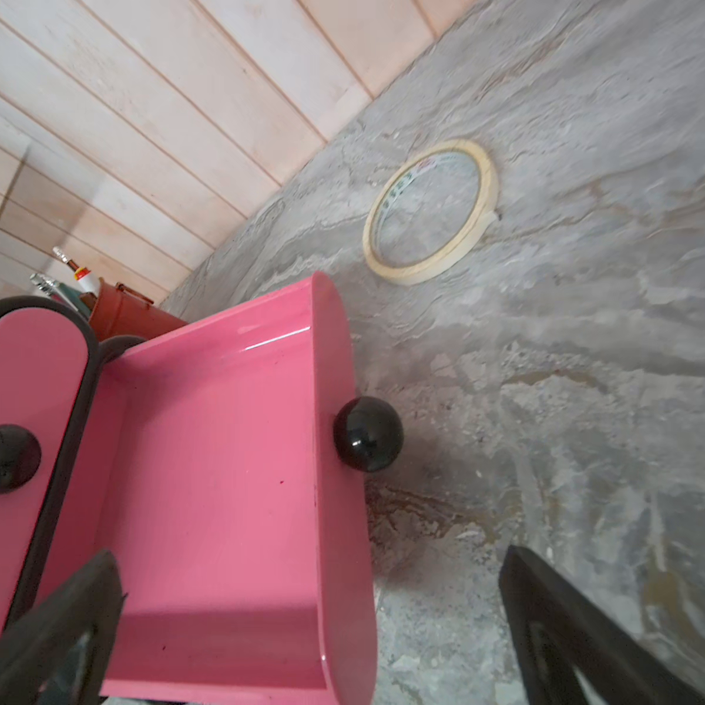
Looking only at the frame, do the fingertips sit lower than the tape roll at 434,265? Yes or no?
Yes.

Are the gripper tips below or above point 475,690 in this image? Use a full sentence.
In the image, the gripper tips are above point 475,690.

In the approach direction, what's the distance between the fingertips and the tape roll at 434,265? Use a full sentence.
The gripper's remaining advance to be level with the tape roll at 434,265 is 0.167 m.

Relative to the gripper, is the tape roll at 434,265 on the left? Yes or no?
no

